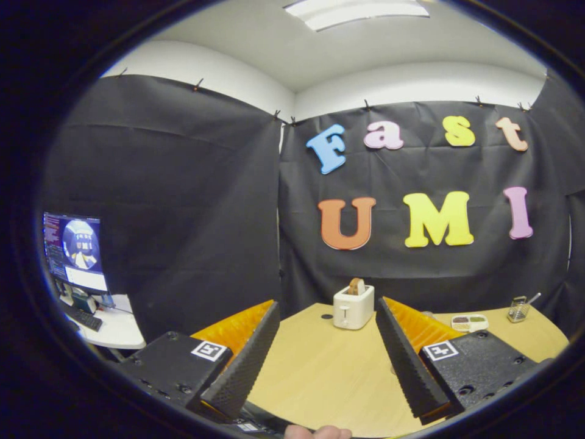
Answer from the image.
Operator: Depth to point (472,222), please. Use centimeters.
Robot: 69.1 cm.
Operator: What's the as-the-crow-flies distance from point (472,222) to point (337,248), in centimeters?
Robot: 75.9 cm.
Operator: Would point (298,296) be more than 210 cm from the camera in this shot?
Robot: No.
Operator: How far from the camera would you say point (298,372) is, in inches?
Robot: 15.6 in.
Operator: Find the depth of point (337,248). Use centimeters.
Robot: 107.2 cm.
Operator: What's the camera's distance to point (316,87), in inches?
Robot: 57.7 in.
